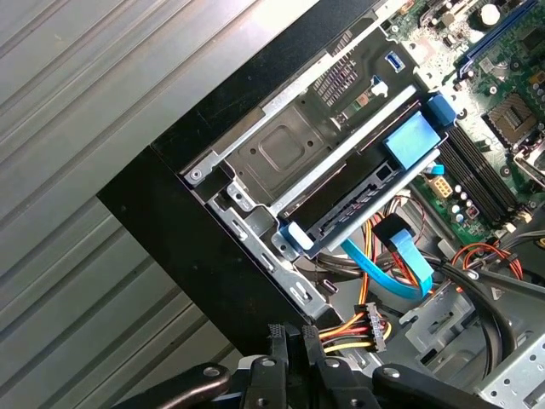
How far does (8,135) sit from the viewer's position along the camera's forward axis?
322 mm

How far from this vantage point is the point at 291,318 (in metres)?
0.17

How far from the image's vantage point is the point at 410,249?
172 millimetres

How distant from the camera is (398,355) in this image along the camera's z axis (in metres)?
0.32

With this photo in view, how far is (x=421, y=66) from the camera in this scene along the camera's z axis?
185mm

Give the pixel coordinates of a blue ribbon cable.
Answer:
(412, 255)

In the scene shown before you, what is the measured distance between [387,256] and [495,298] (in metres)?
0.10

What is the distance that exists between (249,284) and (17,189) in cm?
29.2

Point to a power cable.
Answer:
[362,322]

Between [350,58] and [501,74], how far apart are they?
212 mm

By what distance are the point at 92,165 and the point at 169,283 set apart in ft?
0.46

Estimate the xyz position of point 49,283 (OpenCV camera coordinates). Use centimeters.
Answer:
(-22.1, 7.4, 33.0)

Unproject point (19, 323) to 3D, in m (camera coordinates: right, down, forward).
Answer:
(-0.251, 0.113, 0.329)

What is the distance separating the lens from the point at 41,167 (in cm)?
32.6

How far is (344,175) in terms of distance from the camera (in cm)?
18.9

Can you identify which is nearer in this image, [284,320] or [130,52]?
[284,320]

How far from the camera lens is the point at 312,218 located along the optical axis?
18.8 centimetres

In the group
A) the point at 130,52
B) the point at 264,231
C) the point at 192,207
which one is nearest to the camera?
the point at 192,207

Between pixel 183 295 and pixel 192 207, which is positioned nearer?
pixel 192 207
